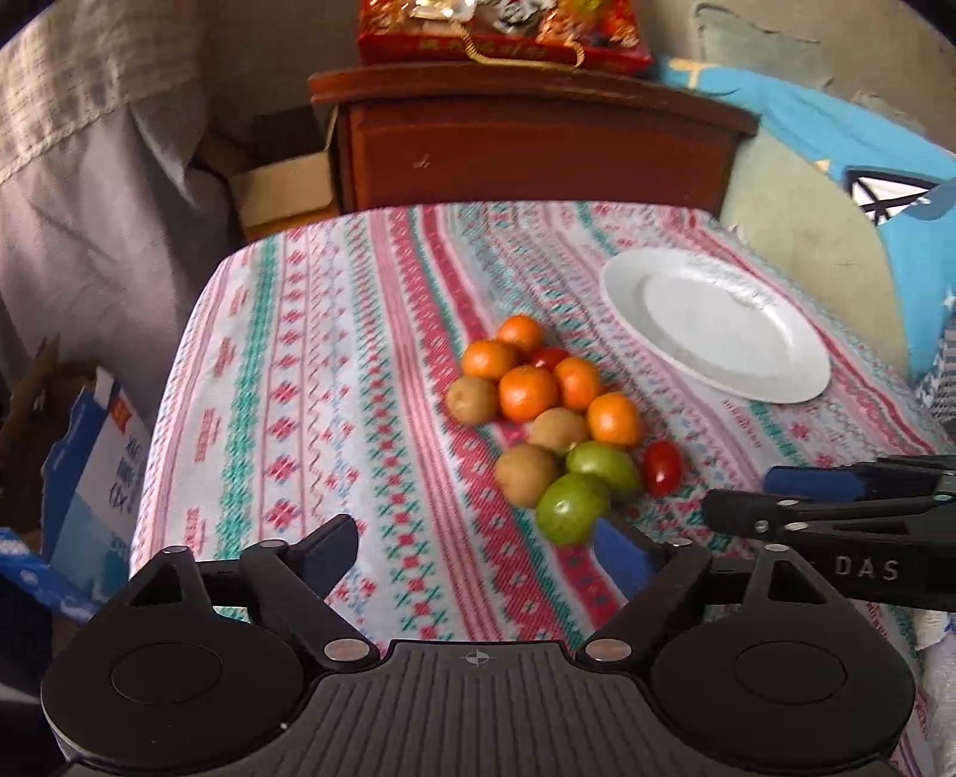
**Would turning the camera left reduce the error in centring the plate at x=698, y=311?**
No

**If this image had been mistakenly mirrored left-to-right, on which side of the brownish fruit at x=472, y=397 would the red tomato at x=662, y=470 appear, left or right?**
Left

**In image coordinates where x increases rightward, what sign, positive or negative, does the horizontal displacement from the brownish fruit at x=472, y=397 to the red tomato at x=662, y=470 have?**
Positive

